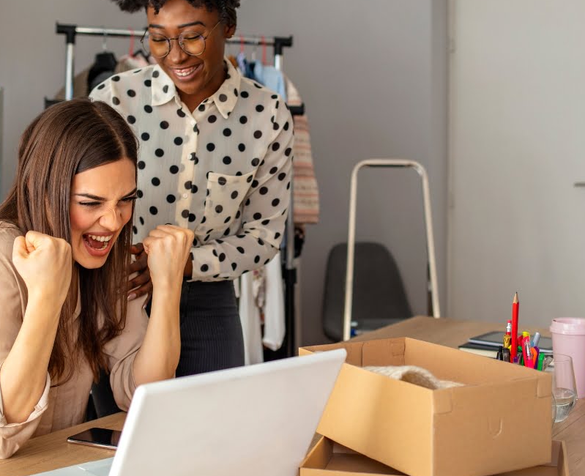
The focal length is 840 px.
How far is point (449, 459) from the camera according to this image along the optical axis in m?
0.97

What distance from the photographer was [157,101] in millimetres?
1882

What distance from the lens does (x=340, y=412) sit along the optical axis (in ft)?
3.60

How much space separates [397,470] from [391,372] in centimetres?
12

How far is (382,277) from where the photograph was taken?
4210 millimetres

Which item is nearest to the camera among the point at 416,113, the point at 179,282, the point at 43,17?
the point at 179,282

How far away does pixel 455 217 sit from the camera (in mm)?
4731

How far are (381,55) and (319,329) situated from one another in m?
1.47

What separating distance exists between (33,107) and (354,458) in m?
2.82

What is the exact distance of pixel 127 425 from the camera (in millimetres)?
828

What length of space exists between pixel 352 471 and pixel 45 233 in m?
0.59

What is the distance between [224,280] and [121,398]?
50cm

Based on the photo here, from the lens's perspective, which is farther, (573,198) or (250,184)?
(573,198)

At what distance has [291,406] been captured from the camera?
3.23 feet

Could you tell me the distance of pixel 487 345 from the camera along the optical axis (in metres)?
1.83

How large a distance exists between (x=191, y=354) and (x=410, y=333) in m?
0.56

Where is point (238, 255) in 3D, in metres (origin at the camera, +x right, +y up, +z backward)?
(-0.12, -0.04, -1.88)

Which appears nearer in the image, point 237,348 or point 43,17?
point 237,348

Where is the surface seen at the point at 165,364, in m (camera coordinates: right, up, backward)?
(-0.22, -0.22, -1.44)

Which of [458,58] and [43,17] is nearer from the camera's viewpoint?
[43,17]

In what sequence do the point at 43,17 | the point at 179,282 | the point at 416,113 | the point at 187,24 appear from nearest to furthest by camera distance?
the point at 179,282, the point at 187,24, the point at 43,17, the point at 416,113

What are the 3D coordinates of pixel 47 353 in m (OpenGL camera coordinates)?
(-0.34, -0.16, -1.16)

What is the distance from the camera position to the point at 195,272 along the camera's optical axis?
71.0 inches
